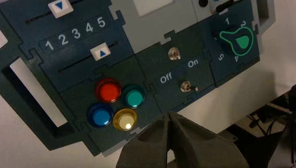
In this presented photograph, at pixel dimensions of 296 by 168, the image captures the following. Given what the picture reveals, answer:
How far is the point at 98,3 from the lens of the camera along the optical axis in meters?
0.208

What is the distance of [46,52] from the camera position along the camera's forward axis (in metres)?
0.203

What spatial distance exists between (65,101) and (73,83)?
24 mm

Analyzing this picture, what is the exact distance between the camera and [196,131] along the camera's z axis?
97 mm

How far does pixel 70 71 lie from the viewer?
0.710 feet

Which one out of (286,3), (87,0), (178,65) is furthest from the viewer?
(286,3)

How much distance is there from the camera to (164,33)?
0.245 meters

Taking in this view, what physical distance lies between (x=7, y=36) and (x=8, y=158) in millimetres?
205

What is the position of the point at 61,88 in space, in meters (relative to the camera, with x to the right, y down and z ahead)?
(-0.098, 0.006, 0.218)

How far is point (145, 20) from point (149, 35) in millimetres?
18

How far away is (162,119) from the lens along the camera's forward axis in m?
0.117

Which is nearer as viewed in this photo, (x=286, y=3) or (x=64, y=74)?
(x=64, y=74)

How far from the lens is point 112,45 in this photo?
0.226 meters

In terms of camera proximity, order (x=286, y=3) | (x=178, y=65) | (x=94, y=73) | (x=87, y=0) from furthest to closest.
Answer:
(x=286, y=3) → (x=178, y=65) → (x=94, y=73) → (x=87, y=0)

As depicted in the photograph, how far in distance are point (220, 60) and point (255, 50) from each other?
7.4 cm

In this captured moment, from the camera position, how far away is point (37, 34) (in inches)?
7.73

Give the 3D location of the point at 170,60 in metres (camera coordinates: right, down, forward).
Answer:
(0.032, -0.032, 0.258)

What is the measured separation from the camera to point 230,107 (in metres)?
0.441

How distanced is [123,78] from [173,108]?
0.298 feet

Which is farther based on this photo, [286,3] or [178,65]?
[286,3]

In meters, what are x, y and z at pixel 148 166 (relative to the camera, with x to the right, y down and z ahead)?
(0.000, 0.031, 0.070)

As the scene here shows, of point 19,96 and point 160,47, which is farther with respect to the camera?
point 160,47

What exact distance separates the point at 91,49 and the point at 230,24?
204 mm
